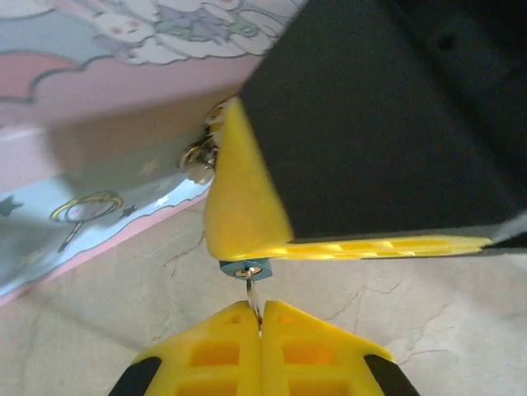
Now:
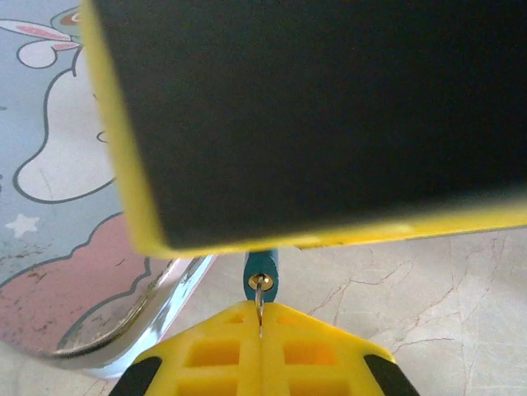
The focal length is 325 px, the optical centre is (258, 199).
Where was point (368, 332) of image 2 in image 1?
[383, 339]
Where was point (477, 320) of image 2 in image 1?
[467, 334]
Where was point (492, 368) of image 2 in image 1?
[483, 380]
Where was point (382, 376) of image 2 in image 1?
on the gripper
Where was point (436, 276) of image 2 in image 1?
[433, 291]
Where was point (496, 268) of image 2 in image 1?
[477, 289]
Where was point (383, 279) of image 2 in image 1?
[392, 289]
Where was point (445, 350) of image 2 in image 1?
[446, 361]
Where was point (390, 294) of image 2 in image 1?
[399, 304]
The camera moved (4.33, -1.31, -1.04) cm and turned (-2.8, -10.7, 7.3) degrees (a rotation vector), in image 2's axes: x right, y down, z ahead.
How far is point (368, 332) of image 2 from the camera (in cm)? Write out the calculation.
In image 1: (383, 339)
Lens distortion: small
Corrected for the turn = (383, 339) rotated by (2.8, 10.7, -7.3) degrees = (473, 311)
Shift in x = 473 - 368 = 105 px
Pixels from centre = 473 - 258 = 215 px
Depth = (focal length * move right - pixels from centre * move ahead) / shift = (325 * 4.33 - 215 * (-1.04)) / 105 = (1407.25 - (-223.6)) / 105 = 1630.85 / 105 = 15.5 cm
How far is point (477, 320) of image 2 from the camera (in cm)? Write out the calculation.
In image 1: (467, 334)
Lens distortion: small
Corrected for the turn = (467, 334) rotated by (2.8, 10.7, -7.3) degrees = (578, 300)
Shift in x = 578 - 477 = 101 px
Pixels from centre = 578 - 258 = 320 px
Depth = (focal length * move right - pixels from centre * move ahead) / shift = (325 * 4.33 - 320 * (-1.04)) / 101 = (1407.25 - (-332.8)) / 101 = 1740.05 / 101 = 17.2 cm
